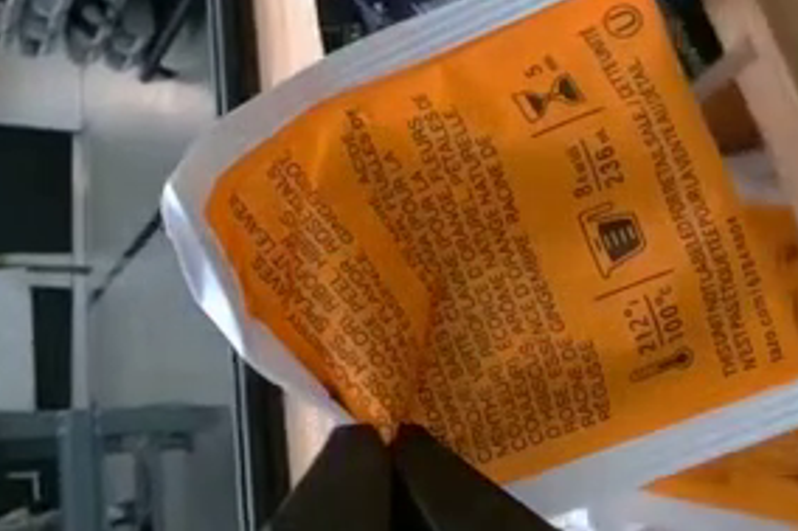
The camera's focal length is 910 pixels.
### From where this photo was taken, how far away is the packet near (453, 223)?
approx. 111 mm

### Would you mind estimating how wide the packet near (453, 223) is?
approx. 62 mm

